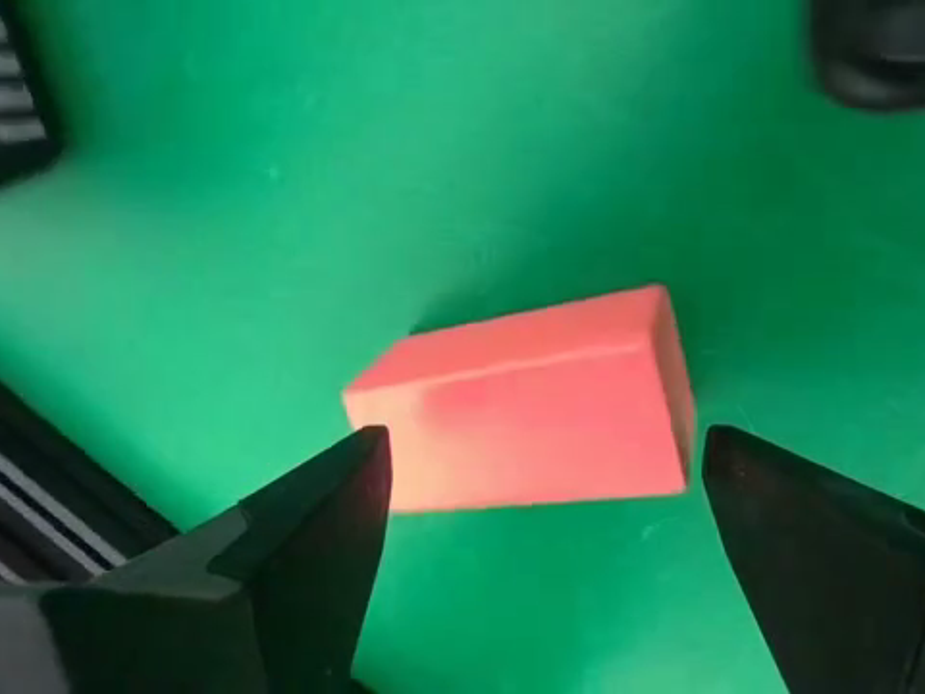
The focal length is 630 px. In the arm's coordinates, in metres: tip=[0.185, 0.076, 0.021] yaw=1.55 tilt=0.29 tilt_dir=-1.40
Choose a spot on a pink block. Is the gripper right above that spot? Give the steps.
Pink block: at (534, 407)
Going straight down, the gripper lands at: (550, 458)
Gap right in the picture ≈ -0.003 m
Gap up in the picture ≈ 0.010 m
Picture right, in the arm's axes = (cos(yaw), sin(yaw)) = (cos(1.55), sin(1.55)) = (0.021, 1.000)
Picture up, in the arm's axes = (-sin(yaw), cos(yaw)) = (-1.000, 0.021)
Move = gap right · picture right + gap up · picture up = -0.003 · (0.021, 1.000) + 0.010 · (-1.000, 0.021) = (-0.010, -0.003) m
New position = tip + move = (0.185, 0.076) + (-0.010, -0.003) = (0.175, 0.073) m
Length of the move = √((-0.010)² + (-0.003)²) = 0.010 m
Lined up (within 0.02 m)? 0.010 < 0.02, so yes
